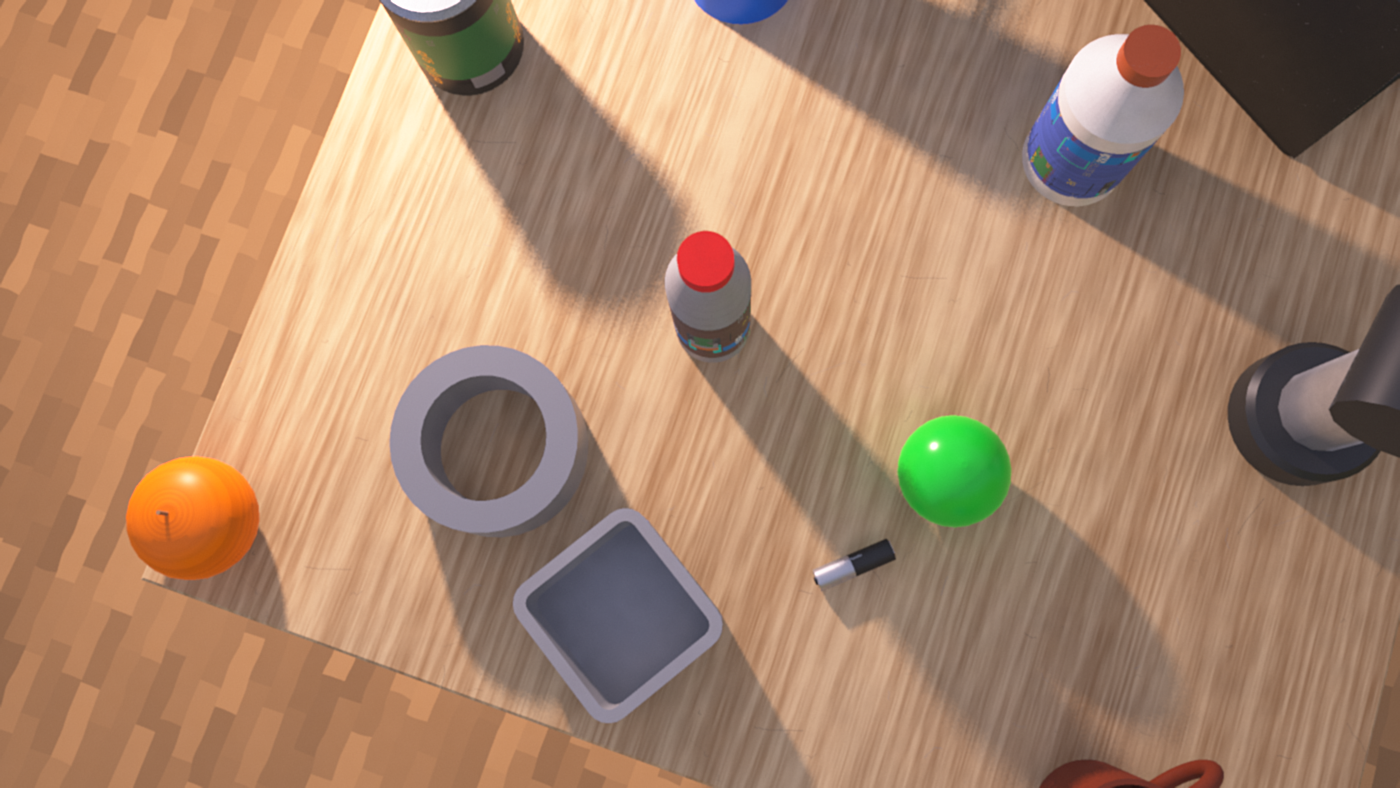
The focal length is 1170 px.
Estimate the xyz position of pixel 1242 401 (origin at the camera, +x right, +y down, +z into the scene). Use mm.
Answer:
(329, 5, 709)

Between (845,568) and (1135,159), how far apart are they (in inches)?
11.72

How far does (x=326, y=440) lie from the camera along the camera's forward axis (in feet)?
2.47

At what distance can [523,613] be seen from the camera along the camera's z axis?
2.253 feet

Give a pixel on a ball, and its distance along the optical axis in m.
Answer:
[954, 471], 0.669 m

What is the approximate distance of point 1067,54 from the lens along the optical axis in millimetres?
781

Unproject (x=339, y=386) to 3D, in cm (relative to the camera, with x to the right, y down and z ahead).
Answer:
(-23.4, -0.5, 75.9)

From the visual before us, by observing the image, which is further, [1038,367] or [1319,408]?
[1038,367]

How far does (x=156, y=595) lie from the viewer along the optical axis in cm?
143.3

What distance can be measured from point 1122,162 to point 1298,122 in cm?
12.6

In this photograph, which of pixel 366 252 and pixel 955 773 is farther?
pixel 366 252

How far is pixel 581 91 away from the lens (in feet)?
2.59

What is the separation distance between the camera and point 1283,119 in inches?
28.78

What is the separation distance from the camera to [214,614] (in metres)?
1.43

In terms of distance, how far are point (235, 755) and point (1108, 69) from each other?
124.3cm

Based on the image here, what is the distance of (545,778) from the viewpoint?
4.522ft

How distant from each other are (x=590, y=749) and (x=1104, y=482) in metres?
0.84

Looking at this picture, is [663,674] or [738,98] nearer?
[663,674]
